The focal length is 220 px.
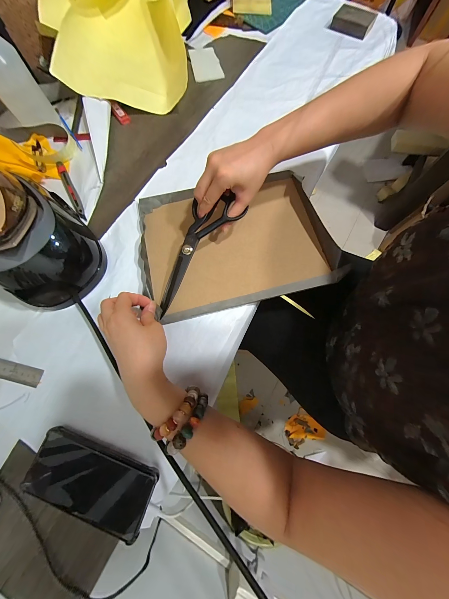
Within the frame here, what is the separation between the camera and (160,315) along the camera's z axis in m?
0.347

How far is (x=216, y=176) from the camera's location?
0.297 metres

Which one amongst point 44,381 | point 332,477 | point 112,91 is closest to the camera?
point 332,477

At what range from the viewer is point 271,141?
308 mm

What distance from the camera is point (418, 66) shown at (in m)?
0.268

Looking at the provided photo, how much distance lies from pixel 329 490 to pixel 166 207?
47.2cm

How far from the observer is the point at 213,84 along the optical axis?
0.539m

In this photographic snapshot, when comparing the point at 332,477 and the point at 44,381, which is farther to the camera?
the point at 44,381

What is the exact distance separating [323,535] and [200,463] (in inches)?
5.18

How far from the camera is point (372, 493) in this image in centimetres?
21.7

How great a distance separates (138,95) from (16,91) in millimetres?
228

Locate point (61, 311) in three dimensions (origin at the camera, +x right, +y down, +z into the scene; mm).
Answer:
(-273, 20, 363)

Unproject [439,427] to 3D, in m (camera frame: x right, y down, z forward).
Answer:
(0.165, 0.098, 0.167)

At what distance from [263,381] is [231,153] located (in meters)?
0.928

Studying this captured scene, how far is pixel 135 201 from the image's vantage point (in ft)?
1.408

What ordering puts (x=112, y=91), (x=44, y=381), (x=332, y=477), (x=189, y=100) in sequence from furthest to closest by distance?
(x=189, y=100)
(x=112, y=91)
(x=44, y=381)
(x=332, y=477)

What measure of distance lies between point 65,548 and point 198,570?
35.7 centimetres

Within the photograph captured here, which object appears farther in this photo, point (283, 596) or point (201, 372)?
point (283, 596)

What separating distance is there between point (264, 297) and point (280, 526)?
0.900ft

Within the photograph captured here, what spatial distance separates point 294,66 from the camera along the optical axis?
54.2 centimetres

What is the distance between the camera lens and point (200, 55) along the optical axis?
572mm

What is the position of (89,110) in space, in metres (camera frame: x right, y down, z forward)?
(-0.285, -0.399, 0.459)

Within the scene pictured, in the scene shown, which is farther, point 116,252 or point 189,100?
point 189,100
